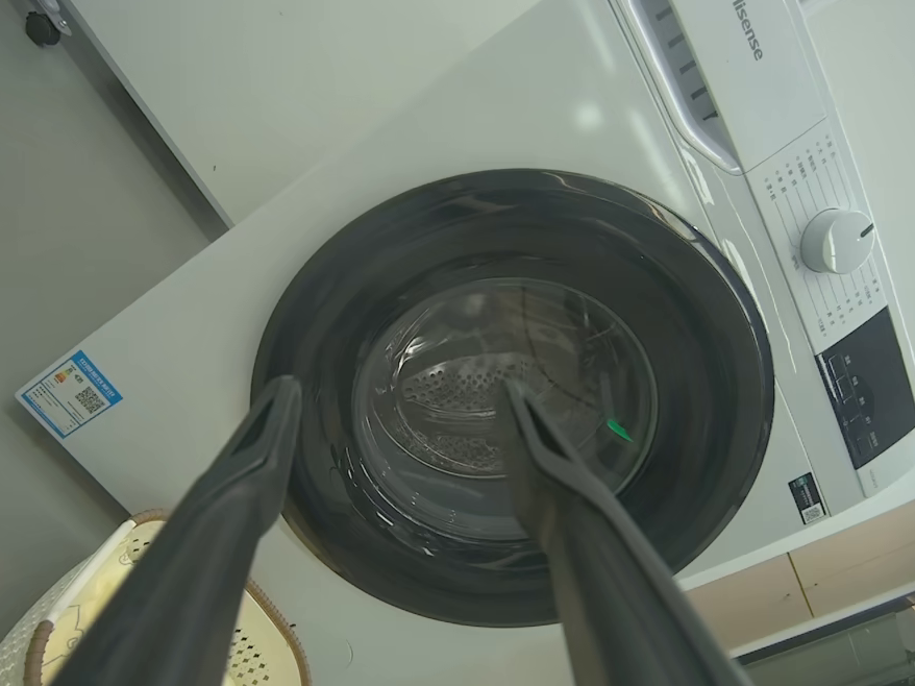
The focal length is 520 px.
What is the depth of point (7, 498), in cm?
54.2
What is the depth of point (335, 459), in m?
0.53
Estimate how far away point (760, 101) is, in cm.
39.8
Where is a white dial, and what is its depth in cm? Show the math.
Position in the image: (833, 241)
Opposite edges: (801, 241), (873, 241)
Size in the image = 873 - 801 = 72 px
Real size ~ 6.2 cm
Depth = focal length * real size / size in the image = 520 * 6.2 / 72 = 44.8 cm
